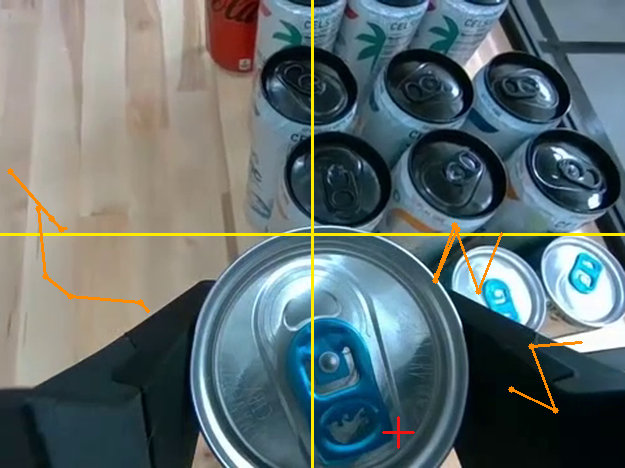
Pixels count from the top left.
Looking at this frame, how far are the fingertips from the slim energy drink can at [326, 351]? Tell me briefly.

3.3 cm.

